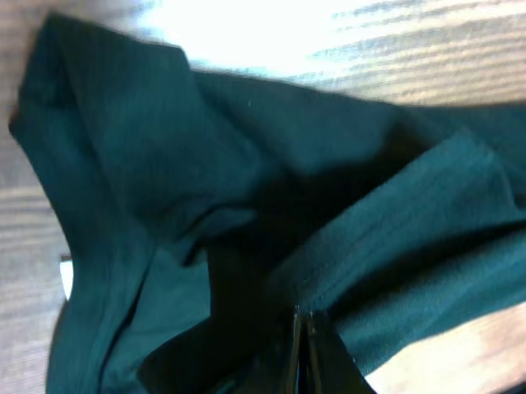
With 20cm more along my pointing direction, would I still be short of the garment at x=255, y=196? No.
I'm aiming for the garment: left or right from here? Left.
